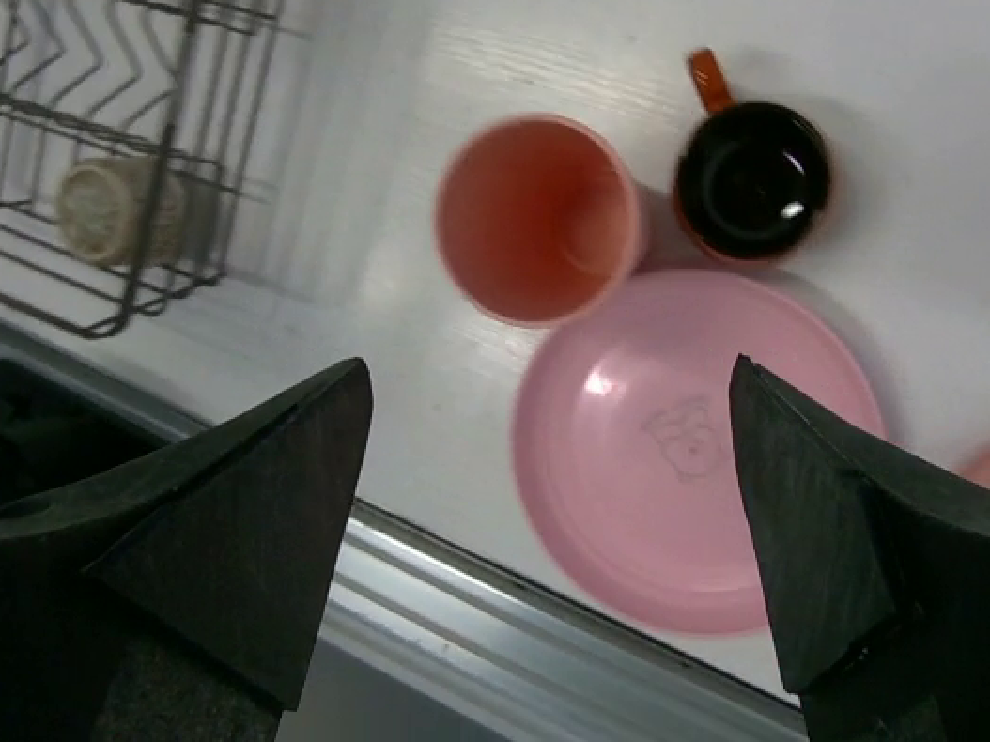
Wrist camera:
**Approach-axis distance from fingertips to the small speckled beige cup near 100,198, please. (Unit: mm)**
244

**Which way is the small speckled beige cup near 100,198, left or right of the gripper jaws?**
left

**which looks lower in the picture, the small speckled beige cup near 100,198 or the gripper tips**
the gripper tips

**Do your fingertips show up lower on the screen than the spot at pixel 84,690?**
no

